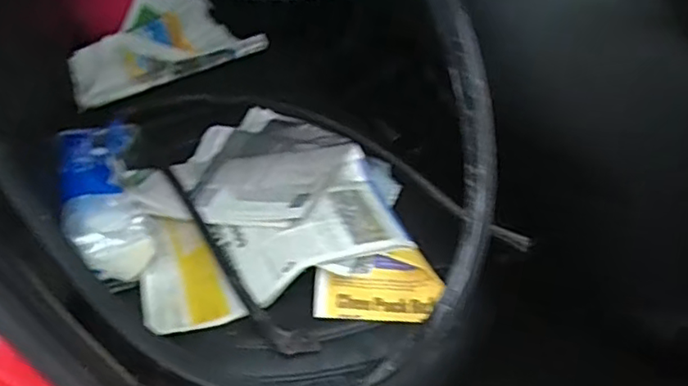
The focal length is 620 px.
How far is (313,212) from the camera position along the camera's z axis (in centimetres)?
65.5

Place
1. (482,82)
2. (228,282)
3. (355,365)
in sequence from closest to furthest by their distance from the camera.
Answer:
1. (482,82)
2. (355,365)
3. (228,282)

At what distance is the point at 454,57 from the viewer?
0.49 m

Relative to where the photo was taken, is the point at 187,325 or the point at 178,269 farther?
the point at 178,269

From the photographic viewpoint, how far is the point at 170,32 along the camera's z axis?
1.06 m

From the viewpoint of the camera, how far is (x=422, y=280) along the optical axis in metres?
0.62

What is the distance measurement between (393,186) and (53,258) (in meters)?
0.37

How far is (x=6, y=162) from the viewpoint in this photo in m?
0.52

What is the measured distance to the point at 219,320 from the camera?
601 mm

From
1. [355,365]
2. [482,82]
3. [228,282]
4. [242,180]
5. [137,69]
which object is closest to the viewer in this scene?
[482,82]

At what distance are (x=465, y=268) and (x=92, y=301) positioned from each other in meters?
0.32

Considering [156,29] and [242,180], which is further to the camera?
[156,29]

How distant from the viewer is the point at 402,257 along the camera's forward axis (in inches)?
24.61

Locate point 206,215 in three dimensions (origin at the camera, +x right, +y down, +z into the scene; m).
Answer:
(-0.151, 0.025, 0.681)

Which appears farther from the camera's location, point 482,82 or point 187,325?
point 187,325

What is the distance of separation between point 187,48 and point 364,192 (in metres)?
0.51

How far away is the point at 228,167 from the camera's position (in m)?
0.71

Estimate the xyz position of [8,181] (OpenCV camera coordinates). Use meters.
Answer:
(-0.278, -0.009, 0.514)

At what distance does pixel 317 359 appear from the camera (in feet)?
1.84

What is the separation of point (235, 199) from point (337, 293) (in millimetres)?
165

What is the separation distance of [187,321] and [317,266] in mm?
139

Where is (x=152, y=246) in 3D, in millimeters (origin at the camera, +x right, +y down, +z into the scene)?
(-204, 57, 661)

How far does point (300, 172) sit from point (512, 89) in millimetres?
438
